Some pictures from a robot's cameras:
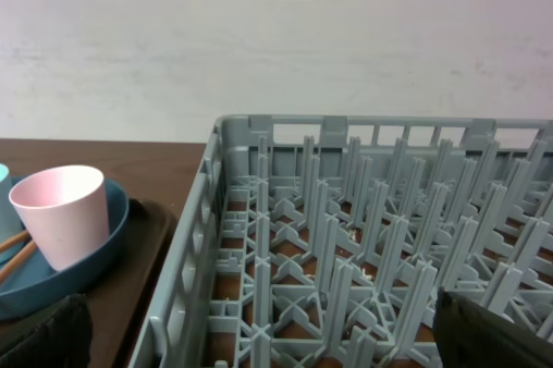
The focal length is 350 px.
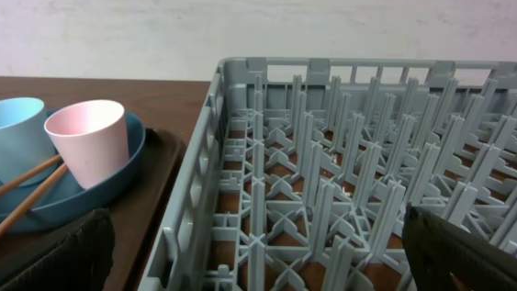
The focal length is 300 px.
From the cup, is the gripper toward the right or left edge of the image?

Right.

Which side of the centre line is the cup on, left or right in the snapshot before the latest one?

Left.

